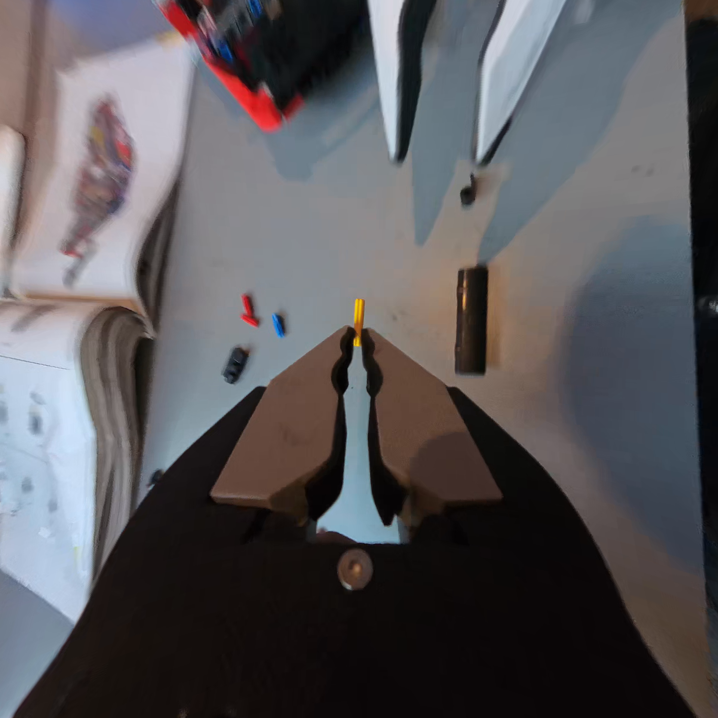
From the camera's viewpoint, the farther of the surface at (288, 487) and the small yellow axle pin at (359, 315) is the small yellow axle pin at (359, 315).
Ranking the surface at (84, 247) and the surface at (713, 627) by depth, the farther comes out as the surface at (84, 247).
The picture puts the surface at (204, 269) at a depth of 24.1cm.
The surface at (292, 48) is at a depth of 15.4cm.
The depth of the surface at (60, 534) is 26.8cm.
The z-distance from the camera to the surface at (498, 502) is 6.4cm.
